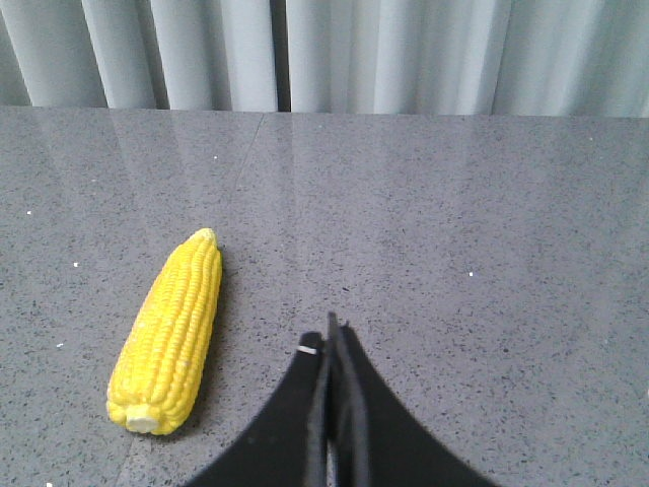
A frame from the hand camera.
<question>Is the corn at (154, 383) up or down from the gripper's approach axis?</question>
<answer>down</answer>
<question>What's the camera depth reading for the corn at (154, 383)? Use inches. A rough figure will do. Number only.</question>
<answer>11</answer>
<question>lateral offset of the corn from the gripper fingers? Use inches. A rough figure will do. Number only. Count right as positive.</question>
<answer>-4</answer>
